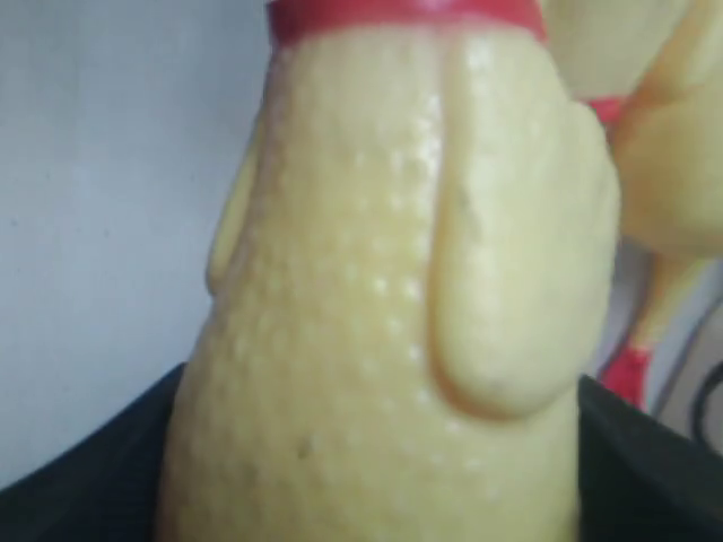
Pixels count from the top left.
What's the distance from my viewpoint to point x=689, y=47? About 24.0 cm.
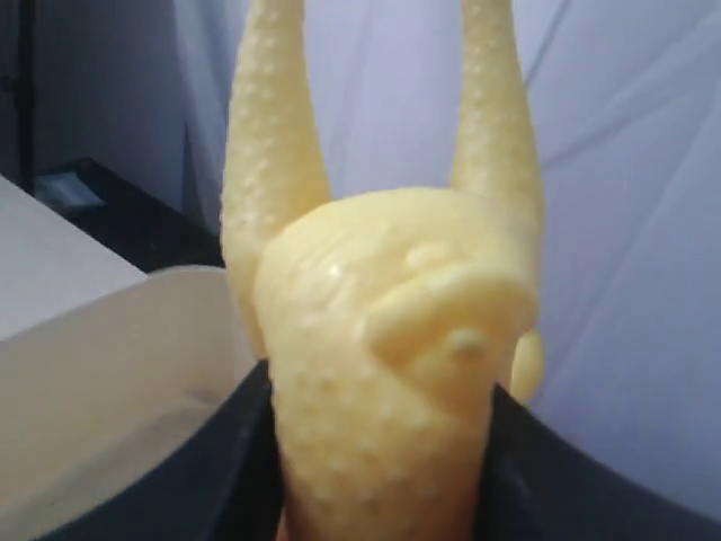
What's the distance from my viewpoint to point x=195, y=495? About 7.1 cm.
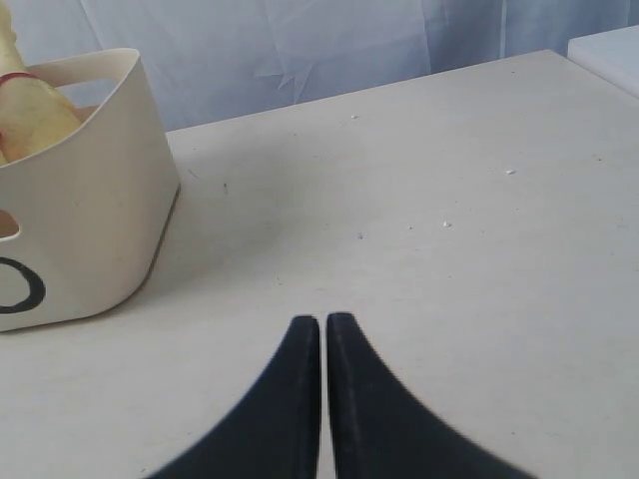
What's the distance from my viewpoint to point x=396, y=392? About 8.2 cm.
